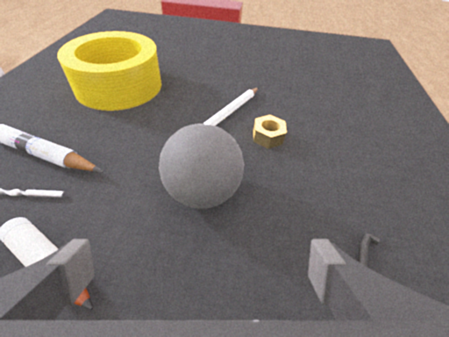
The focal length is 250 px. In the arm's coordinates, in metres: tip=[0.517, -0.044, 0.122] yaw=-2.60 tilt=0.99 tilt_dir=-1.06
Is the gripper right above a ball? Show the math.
Ball: at (201, 166)
Spot straight below the gripper: (203, 304)
Error right in the image ≈ -0.004 m
Error up in the image ≈ 0.069 m
Image right, in the arm's axes = (cos(yaw), sin(yaw)) = (cos(-2.60), sin(-2.60)) = (-0.857, -0.516)
Image up, in the arm's axes = (-sin(yaw), cos(yaw)) = (0.516, -0.857)
Move = error right * image right + error up * image up = -0.004 * (-0.857, -0.516) + 0.069 * (0.516, -0.857) = (0.039, -0.057) m
New position = tip + move = (0.517, -0.044) + (0.039, -0.057) = (0.556, -0.101) m
Distance to move = sqrt(0.039^2 + (-0.057)^2) = 0.069 m
Lined up (within 0.02 m)? 0.069 >= 0.02, so no
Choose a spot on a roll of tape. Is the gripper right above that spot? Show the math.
Roll of tape: at (115, 78)
Spot straight below the gripper: (203, 304)
Error right in the image ≈ -0.106 m
Error up in the image ≈ 0.211 m
Image right, in the arm's axes = (cos(yaw), sin(yaw)) = (cos(-2.60), sin(-2.60)) = (-0.857, -0.516)
Image up, in the arm's axes = (-sin(yaw), cos(yaw)) = (0.516, -0.857)
Move = error right * image right + error up * image up = -0.106 * (-0.857, -0.516) + 0.211 * (0.516, -0.857) = (0.200, -0.126) m
New position = tip + move = (0.517, -0.044) + (0.200, -0.126) = (0.717, -0.170) m
Distance to move = sqrt(0.200^2 + (-0.126)^2) = 0.236 m
Lined up (within 0.02 m)? 0.236 >= 0.02, so no
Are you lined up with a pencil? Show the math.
Pencil: at (231, 107)
Spot straight below the gripper: (203, 304)
Error right in the image ≈ 0.022 m
Error up in the image ≈ 0.209 m
Image right, in the arm's axes = (cos(yaw), sin(yaw)) = (cos(-2.60), sin(-2.60)) = (-0.857, -0.516)
Image up, in the arm's axes = (-sin(yaw), cos(yaw)) = (0.516, -0.857)
Move = error right * image right + error up * image up = 0.022 * (-0.857, -0.516) + 0.209 * (0.516, -0.857) = (0.089, -0.190) m
New position = tip + move = (0.517, -0.044) + (0.089, -0.190) = (0.606, -0.234) m
Distance to move = sqrt(0.089^2 + (-0.190)^2) = 0.210 m
Lined up (within 0.02 m)? 0.210 >= 0.02, so no
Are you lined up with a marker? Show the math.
Marker: at (32, 247)
Spot straight below the gripper: (203, 304)
Error right in the image ≈ -0.113 m
Error up in the image ≈ 0.028 m
Image right, in the arm's axes = (cos(yaw), sin(yaw)) = (cos(-2.60), sin(-2.60)) = (-0.857, -0.516)
Image up, in the arm's axes = (-sin(yaw), cos(yaw)) = (0.516, -0.857)
Move = error right * image right + error up * image up = -0.113 * (-0.857, -0.516) + 0.028 * (0.516, -0.857) = (0.111, 0.034) m
New position = tip + move = (0.517, -0.044) + (0.111, 0.034) = (0.628, -0.010) m
Distance to move = sqrt(0.111^2 + 0.034^2) = 0.116 m
Lined up (within 0.02 m)? 0.116 >= 0.02, so no
